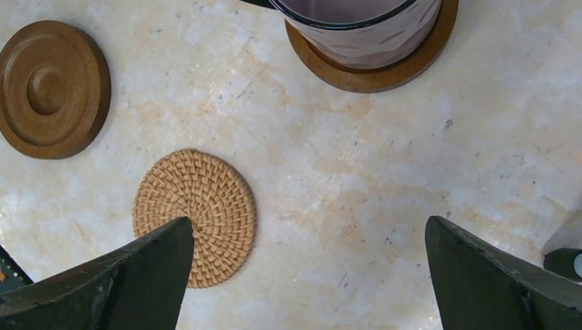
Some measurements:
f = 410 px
Could you estimate how far the tan woven coaster located at (195, 205) is from the camera?

0.30 m.

Could you estimate how far the dark brown coaster located at (50, 89) is from the camera?

0.34 m.

Could you estimate how far the spot at (550, 246) is from the camera?

0.23 m.

Could you estimate how far the spot at (224, 176) is from the camera?

0.29 m.

